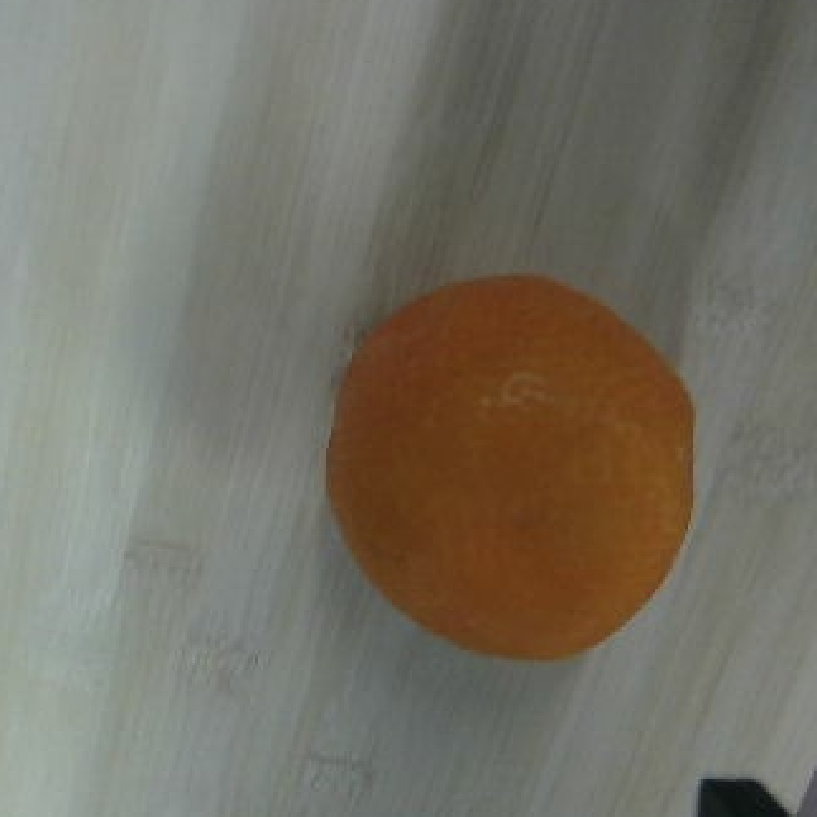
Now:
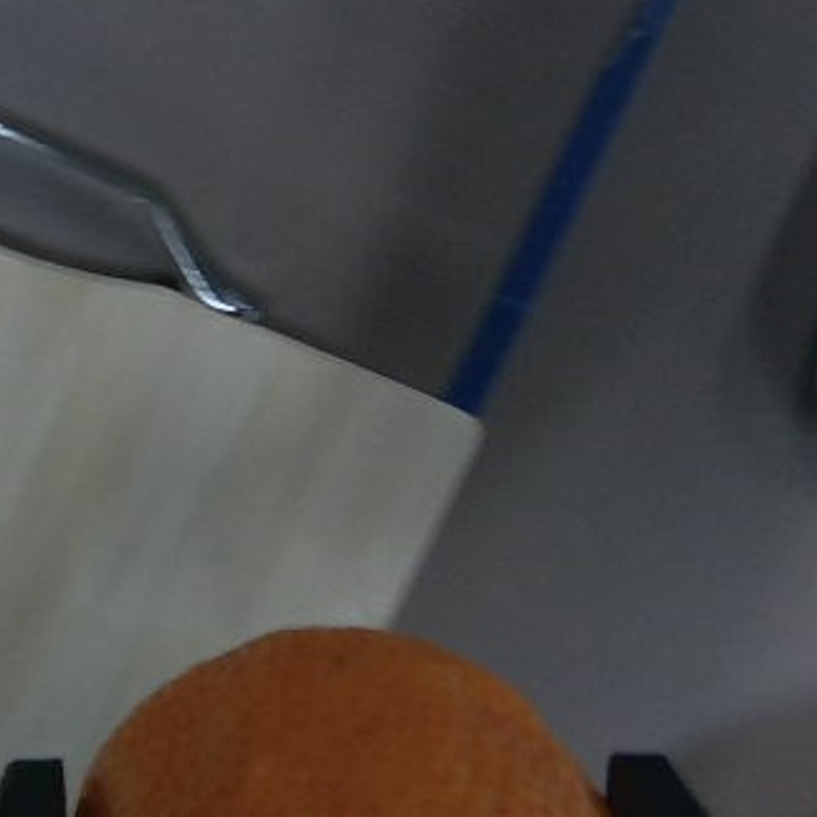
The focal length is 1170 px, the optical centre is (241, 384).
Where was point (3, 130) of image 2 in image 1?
out of view
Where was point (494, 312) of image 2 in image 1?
out of view
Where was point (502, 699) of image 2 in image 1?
moved
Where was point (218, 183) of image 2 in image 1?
out of view
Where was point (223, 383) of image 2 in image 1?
out of view
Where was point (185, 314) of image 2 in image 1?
out of view
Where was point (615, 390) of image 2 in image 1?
out of view
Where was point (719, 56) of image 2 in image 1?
out of view
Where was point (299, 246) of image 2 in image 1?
out of view
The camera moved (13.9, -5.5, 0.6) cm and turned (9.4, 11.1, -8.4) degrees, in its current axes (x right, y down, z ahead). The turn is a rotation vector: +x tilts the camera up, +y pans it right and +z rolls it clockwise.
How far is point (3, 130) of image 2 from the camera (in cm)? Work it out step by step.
Same point in image 1: out of view, so can't triangulate
Depth ~ 25.0 cm
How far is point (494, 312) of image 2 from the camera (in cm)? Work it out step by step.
Same point in image 1: out of view, so can't triangulate
Depth ~ 27.6 cm
